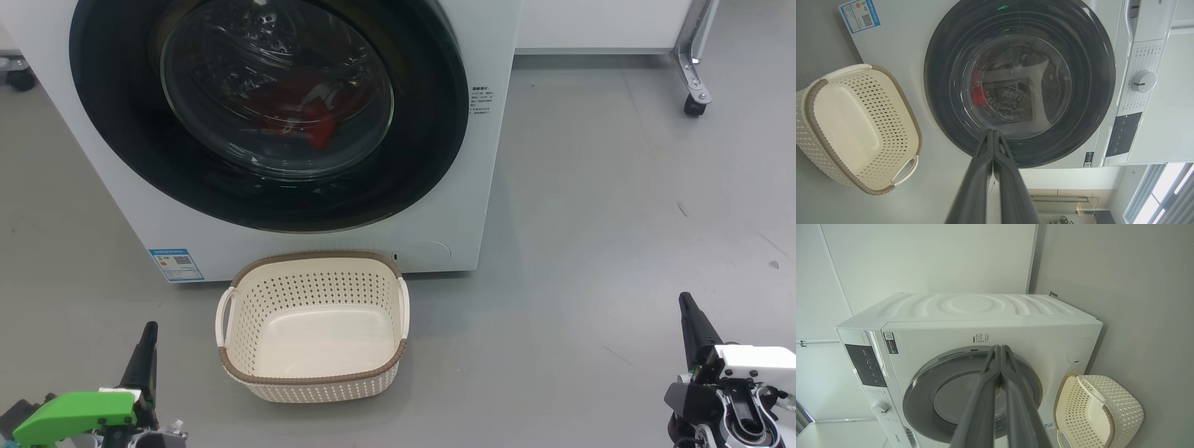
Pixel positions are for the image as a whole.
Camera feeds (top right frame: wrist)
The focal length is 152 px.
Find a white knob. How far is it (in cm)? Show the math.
Location: (1143, 81)
Opposite edges: (1140, 92), (1147, 70)
Apparent span = √((1147 − 1140)² + (92 − 70)²) = 23 px
True span ≈ 5.0 cm
Depth = focal length × true span ÷ apparent span = 152 × 5.0 ÷ 23 = 33.0 cm
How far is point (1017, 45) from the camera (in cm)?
38.3
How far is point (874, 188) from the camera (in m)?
0.375
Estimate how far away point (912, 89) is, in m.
0.419
